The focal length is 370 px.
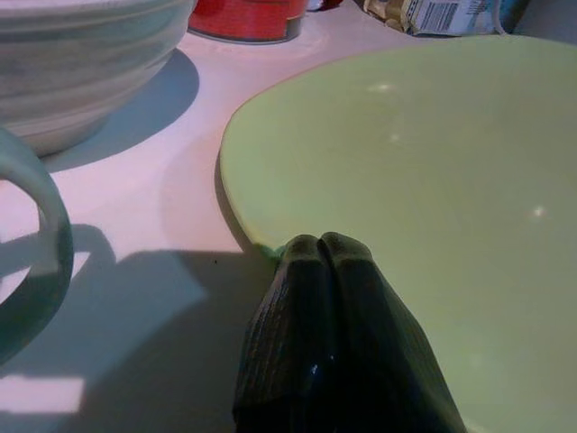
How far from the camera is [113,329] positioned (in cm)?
10.2

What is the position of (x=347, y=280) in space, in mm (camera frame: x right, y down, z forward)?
(11, 12, 70)

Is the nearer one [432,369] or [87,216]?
[432,369]

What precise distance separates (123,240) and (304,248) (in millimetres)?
66

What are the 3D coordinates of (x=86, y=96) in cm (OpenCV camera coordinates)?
(-6.2, -3.7, 10.8)

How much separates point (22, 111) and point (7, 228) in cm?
4.2

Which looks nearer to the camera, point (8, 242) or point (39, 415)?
point (39, 415)

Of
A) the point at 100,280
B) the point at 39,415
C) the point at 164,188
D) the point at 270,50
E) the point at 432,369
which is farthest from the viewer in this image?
the point at 270,50

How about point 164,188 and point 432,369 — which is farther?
point 164,188

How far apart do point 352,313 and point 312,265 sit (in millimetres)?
15

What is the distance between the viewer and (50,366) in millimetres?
92

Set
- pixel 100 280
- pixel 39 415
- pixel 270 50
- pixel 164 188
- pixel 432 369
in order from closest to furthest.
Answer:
pixel 432 369, pixel 39 415, pixel 100 280, pixel 164 188, pixel 270 50

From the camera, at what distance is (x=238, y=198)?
0.452 feet

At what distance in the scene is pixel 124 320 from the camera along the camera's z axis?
105mm

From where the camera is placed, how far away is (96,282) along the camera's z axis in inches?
4.32

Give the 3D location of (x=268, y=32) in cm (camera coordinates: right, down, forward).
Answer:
(-1.7, -13.0, 25.2)

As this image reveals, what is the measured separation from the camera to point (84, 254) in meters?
0.12

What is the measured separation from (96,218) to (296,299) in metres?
0.09

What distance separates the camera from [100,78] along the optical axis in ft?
0.34

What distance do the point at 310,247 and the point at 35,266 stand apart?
79 mm

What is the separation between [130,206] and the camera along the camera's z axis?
5.21 inches

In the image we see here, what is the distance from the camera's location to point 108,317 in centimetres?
10.4
